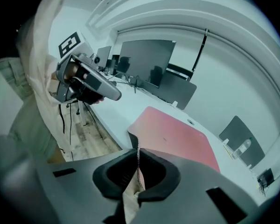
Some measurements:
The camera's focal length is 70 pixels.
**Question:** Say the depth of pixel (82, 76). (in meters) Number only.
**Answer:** 0.107

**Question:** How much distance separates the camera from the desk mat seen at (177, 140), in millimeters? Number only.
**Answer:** 244

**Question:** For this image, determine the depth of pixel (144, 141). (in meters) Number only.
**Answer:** 0.198

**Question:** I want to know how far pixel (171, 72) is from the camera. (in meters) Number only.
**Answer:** 0.783

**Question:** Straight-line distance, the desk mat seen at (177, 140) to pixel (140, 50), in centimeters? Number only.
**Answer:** 70.0

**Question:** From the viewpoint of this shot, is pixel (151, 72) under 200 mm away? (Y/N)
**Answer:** N

